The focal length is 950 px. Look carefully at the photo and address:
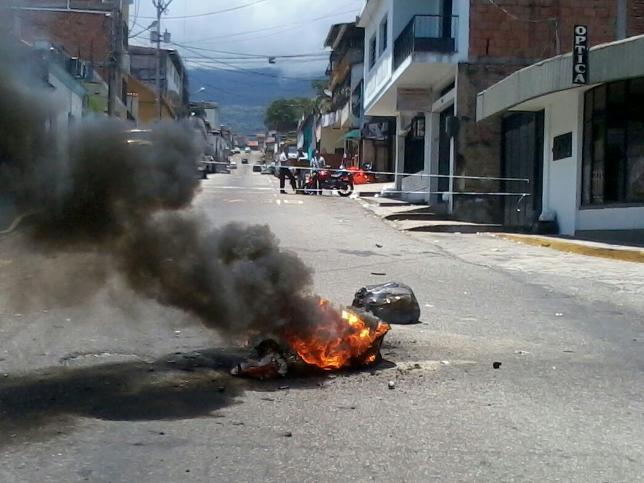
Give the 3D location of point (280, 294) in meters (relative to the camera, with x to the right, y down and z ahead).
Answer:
(-0.32, 0.41, 7.22)

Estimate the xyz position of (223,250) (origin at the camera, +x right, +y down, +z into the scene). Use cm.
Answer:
(-76, 7, 735)

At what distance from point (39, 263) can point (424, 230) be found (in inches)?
566

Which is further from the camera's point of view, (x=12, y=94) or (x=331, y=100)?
(x=331, y=100)

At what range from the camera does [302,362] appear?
7142 mm

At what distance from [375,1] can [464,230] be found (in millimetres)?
12374

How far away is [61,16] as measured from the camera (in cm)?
1535

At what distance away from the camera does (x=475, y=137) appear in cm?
2476

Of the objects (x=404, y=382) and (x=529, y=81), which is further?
(x=529, y=81)

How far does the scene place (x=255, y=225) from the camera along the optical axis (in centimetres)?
754

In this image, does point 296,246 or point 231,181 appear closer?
point 296,246

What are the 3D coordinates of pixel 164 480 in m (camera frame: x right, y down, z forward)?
(-0.76, 1.16, 4.58)

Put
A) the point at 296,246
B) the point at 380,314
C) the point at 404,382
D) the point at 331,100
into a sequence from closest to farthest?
the point at 404,382, the point at 380,314, the point at 296,246, the point at 331,100

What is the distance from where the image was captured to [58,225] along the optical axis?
7414 millimetres

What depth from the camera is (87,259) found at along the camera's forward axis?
7689 millimetres

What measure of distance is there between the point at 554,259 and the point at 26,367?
10.4 m

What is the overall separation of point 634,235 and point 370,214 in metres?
8.97

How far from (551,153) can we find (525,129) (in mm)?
2145

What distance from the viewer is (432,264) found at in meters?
14.7

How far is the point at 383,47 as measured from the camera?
3133 centimetres

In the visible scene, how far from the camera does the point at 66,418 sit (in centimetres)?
568

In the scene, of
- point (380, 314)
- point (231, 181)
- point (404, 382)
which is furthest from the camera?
point (231, 181)

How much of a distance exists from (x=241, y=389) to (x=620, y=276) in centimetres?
837
